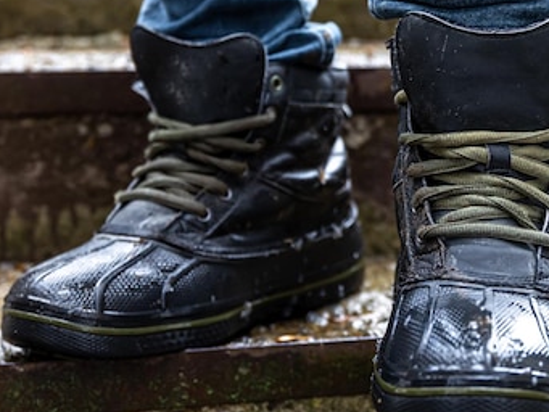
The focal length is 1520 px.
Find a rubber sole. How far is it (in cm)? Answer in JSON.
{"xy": [173, 330], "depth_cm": 87.2}
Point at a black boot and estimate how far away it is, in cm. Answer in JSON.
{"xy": [206, 211], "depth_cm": 91.2}
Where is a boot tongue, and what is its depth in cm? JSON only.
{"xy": [488, 74], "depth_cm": 81.7}
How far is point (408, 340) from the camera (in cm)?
79.0
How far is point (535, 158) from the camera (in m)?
0.833
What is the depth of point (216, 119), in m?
0.923
